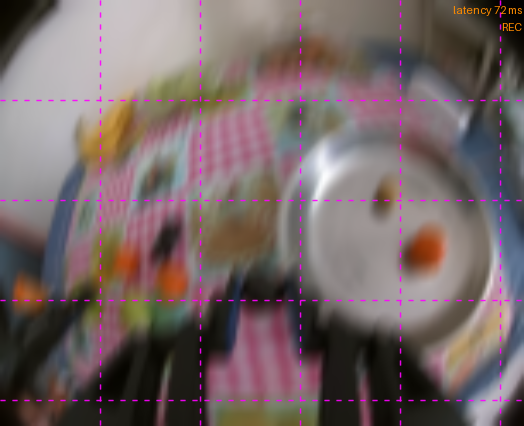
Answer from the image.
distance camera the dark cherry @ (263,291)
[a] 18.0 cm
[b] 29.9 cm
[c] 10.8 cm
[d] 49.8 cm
c

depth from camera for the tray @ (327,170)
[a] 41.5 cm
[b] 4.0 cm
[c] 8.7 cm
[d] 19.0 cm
d

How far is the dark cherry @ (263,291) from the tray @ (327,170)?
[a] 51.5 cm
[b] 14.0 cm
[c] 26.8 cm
b

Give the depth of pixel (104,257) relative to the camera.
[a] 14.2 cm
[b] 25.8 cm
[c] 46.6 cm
b

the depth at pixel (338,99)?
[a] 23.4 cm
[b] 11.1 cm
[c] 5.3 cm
a

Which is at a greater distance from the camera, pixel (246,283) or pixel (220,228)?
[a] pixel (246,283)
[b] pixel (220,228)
b

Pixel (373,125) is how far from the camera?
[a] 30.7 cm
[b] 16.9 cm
b

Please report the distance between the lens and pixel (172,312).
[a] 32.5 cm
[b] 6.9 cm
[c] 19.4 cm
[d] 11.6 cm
c

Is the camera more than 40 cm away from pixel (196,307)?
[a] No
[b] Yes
a

